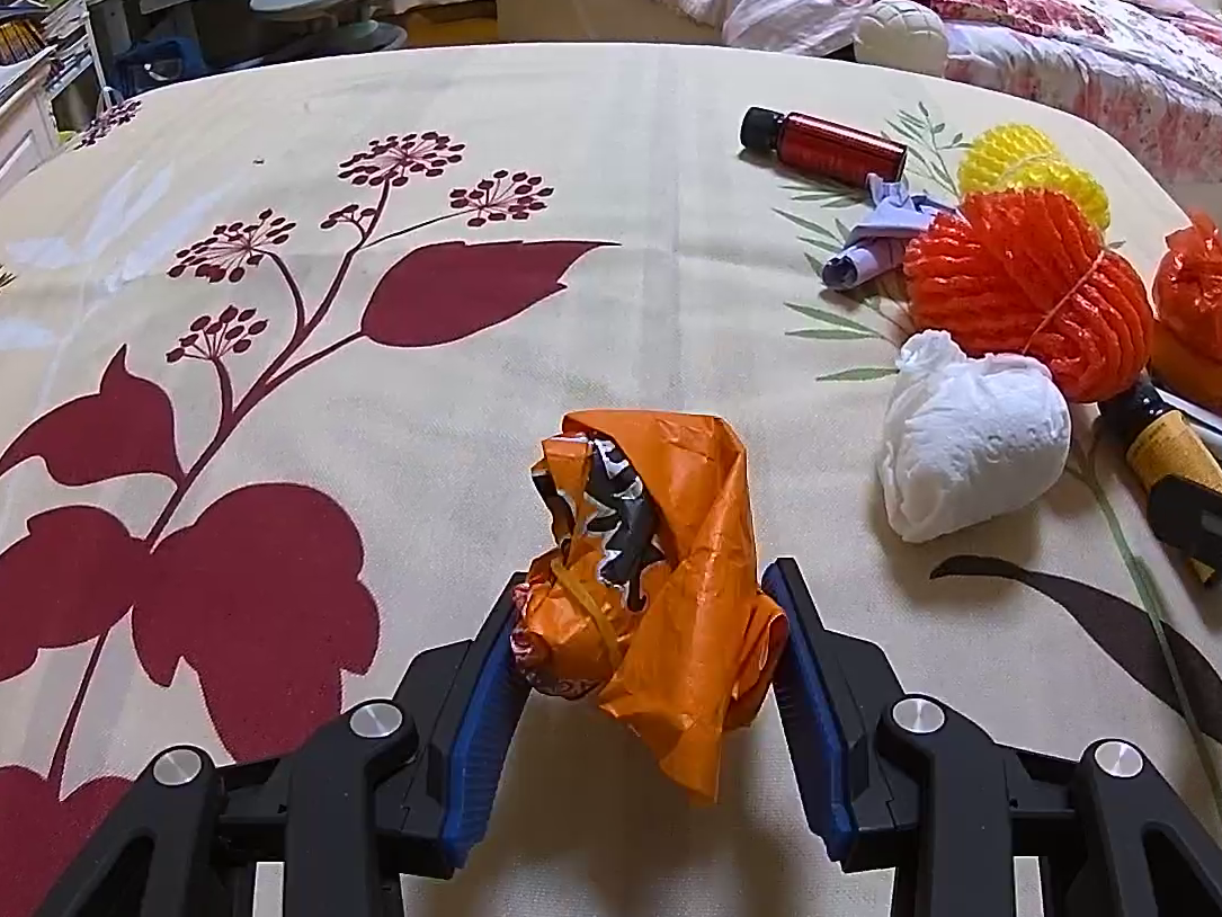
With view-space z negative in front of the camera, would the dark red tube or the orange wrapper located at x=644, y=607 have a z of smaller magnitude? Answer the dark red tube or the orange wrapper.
the orange wrapper
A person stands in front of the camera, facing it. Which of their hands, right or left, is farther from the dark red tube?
right
